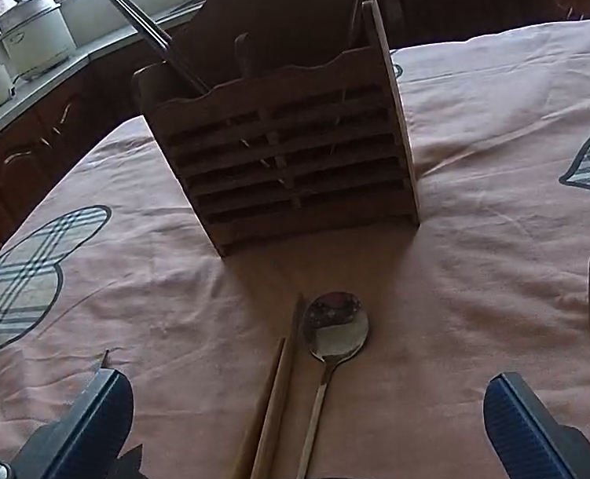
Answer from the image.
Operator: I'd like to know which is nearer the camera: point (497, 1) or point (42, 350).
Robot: point (42, 350)
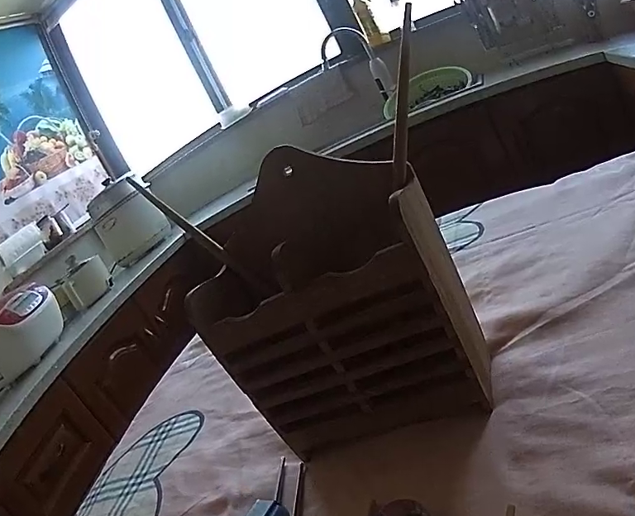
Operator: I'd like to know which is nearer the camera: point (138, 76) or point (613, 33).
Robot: point (613, 33)
